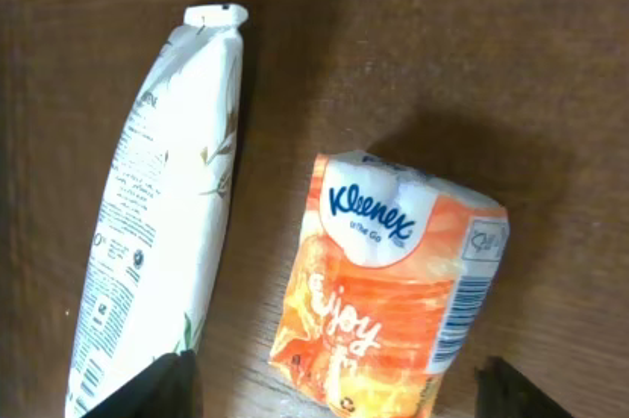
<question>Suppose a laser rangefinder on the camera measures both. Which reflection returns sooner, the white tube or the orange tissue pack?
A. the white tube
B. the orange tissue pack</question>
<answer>B. the orange tissue pack</answer>
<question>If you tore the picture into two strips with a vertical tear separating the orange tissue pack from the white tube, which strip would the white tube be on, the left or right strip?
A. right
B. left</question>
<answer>B. left</answer>
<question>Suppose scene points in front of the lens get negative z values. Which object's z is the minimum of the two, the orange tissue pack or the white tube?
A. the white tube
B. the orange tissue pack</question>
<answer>A. the white tube</answer>
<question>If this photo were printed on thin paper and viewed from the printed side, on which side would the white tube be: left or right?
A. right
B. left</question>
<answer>B. left</answer>
